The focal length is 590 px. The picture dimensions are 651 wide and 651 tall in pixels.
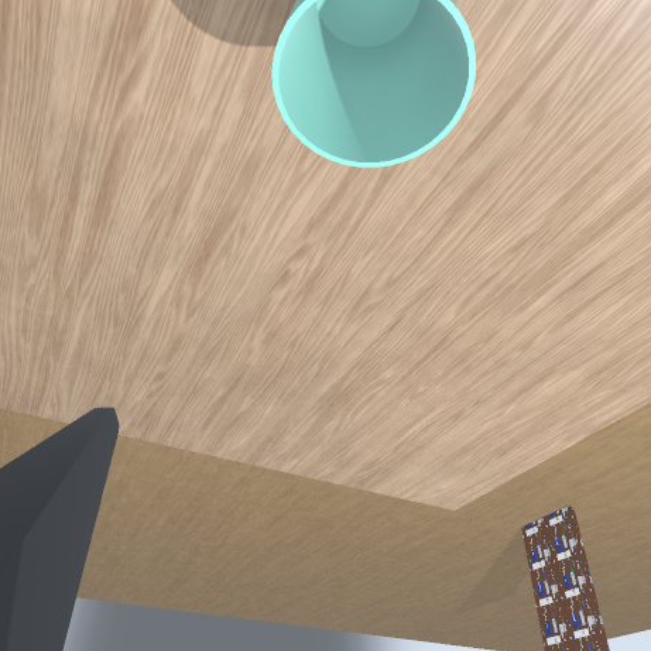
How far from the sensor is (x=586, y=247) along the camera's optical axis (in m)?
0.477

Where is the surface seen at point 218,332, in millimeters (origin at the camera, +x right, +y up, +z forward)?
(-104, -7, 572)

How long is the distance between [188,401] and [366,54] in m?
0.446

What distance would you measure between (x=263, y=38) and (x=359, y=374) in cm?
35.8

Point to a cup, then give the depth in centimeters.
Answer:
(373, 57), 34.5 centimeters

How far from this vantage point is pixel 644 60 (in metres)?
0.357

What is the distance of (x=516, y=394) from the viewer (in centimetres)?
64.9

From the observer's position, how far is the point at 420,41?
1.066 feet

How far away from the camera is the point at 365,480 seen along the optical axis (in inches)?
32.70

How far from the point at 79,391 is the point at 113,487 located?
6.792ft

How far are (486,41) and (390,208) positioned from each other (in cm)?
13.4

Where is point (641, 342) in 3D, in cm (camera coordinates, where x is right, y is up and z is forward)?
(30.9, -1.7, 57.2)

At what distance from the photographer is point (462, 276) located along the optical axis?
0.505m

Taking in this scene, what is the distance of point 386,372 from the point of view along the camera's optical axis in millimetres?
619

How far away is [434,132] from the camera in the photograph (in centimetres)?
29.3

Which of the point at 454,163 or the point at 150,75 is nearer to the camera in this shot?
the point at 150,75
